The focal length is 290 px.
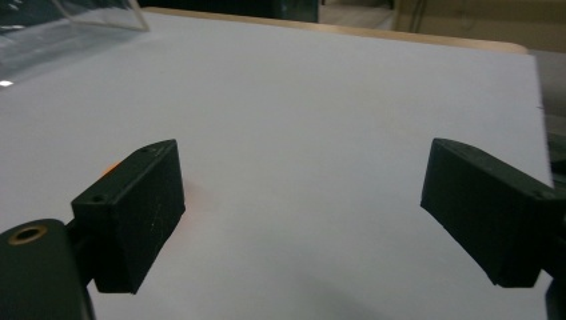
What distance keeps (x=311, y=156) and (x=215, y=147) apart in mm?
76

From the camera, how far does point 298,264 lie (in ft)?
0.49

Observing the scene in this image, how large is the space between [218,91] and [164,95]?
2.21 inches

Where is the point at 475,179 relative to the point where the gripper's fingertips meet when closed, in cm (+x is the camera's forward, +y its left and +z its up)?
(-3.4, -4.4, 0.1)

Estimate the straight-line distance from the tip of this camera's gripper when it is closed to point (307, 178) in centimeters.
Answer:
8.3

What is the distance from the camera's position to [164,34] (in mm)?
466

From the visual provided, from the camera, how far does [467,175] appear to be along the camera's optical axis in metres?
0.08

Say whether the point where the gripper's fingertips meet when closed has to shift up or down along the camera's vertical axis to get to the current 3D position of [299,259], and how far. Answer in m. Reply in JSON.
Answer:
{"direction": "down", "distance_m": 0.045}

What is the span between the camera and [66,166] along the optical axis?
8.77 inches

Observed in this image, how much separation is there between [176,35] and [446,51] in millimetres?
383

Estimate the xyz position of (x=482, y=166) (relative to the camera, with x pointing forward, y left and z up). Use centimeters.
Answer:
(7.7, -5.4, -0.2)

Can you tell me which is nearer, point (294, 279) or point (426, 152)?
point (294, 279)

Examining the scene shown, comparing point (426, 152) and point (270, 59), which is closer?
point (426, 152)

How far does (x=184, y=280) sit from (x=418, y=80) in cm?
26.5

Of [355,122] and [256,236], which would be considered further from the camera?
[355,122]

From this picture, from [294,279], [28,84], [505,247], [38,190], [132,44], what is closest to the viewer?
[505,247]

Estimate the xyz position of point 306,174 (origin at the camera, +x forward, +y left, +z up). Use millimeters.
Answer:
(198, -16, -10)

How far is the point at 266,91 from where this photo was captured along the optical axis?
292 mm

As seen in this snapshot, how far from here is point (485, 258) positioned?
76 millimetres

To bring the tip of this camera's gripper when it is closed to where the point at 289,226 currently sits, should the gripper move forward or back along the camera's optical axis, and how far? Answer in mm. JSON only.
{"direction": "forward", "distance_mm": 54}

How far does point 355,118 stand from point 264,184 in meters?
0.10

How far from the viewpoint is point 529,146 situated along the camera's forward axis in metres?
0.20

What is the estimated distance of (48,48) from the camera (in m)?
0.46

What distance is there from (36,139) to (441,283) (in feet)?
1.06

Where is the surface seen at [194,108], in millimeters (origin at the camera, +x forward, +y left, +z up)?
(277, 84, 49)

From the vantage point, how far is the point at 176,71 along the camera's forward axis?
347 millimetres

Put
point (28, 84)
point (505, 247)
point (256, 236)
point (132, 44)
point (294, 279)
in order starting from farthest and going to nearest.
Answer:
point (132, 44)
point (28, 84)
point (256, 236)
point (294, 279)
point (505, 247)
